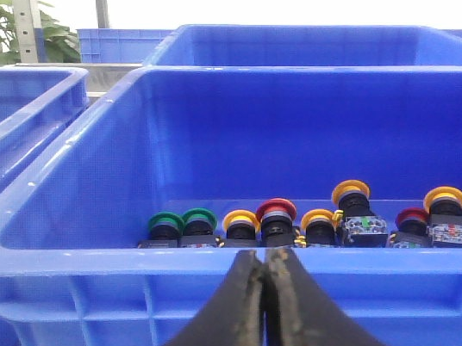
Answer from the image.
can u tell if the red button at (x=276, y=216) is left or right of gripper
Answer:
Right.
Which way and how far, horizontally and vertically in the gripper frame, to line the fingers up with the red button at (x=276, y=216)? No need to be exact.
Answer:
Right: 2 cm / down: 10 cm.
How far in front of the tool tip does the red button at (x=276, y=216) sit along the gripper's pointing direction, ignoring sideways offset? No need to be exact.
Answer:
28 cm.
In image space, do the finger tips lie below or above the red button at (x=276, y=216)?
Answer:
Below.
